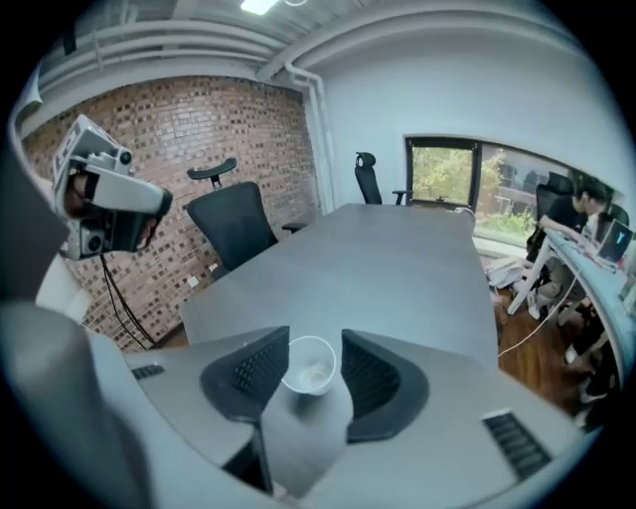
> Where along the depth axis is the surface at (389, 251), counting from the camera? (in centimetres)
49.4 centimetres
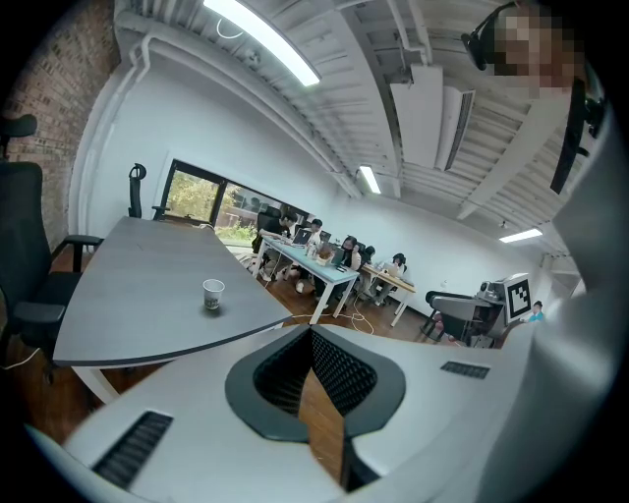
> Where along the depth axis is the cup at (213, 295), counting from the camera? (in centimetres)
43.4 centimetres
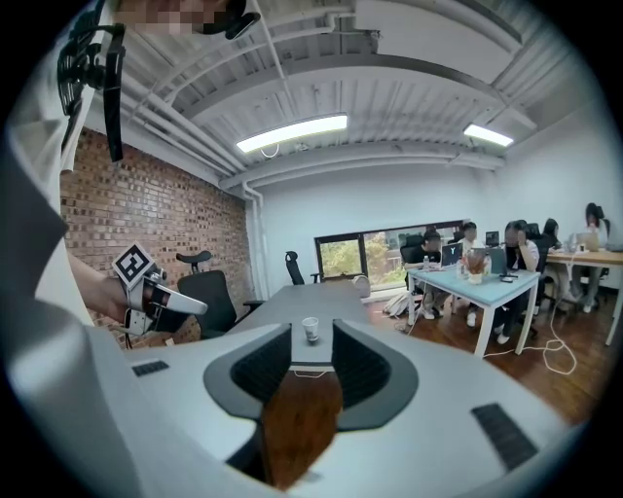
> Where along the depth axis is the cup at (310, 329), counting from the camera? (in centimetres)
58.6 centimetres
